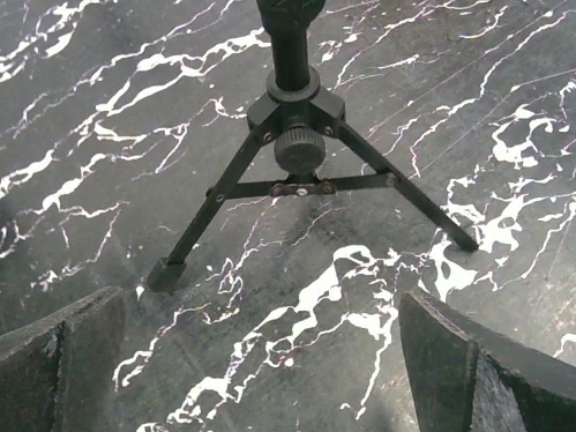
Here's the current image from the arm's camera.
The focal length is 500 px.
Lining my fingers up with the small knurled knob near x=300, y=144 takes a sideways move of 15 millimeters right.
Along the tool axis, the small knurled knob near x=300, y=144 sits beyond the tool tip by 80 millimeters.
